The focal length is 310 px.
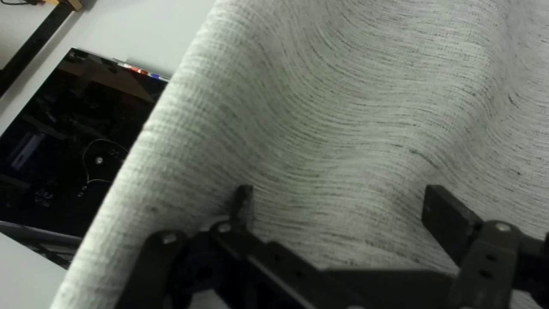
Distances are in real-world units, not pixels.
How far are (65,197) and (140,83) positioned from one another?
649mm

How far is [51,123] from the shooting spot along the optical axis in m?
1.581

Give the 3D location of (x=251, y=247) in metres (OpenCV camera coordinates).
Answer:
(-0.007, 0.029, 0.099)

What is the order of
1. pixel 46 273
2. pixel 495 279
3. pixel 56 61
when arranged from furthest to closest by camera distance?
pixel 56 61 > pixel 46 273 > pixel 495 279

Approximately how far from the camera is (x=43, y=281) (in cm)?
128.2

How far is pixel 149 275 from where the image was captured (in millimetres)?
91

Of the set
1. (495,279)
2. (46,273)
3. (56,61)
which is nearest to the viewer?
(495,279)

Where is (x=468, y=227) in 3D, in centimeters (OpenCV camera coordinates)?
(7.6, 2.9, 12.4)

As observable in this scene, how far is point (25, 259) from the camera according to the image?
1324 millimetres

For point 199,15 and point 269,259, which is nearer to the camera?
point 269,259

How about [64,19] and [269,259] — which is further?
[64,19]

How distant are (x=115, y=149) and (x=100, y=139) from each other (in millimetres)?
106

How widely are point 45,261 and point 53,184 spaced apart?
33.0cm

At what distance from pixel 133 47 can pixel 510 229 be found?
198.5 centimetres

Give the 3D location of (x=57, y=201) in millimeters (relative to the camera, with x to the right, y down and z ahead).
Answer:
(-961, 204, 1387)

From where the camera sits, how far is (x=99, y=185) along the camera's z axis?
1.400 metres

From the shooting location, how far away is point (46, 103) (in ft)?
5.392

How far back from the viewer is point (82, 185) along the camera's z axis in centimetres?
140.8

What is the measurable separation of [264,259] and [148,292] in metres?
0.032

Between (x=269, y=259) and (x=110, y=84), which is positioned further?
(x=110, y=84)

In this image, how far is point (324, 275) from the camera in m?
0.085

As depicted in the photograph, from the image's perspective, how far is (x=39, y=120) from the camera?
1.599m
